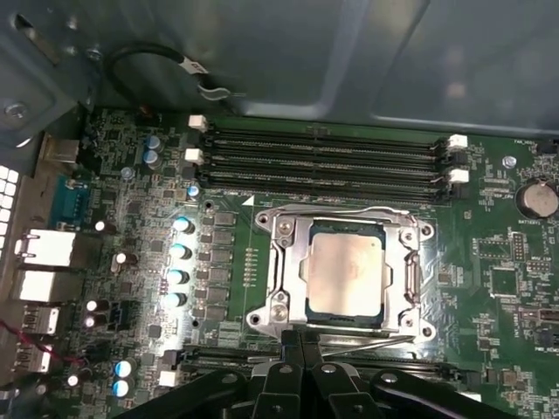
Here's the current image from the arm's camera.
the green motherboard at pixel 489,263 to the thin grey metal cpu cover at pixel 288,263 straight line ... 116 mm
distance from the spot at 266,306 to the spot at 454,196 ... 118 mm
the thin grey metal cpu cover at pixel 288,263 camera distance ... 189 mm
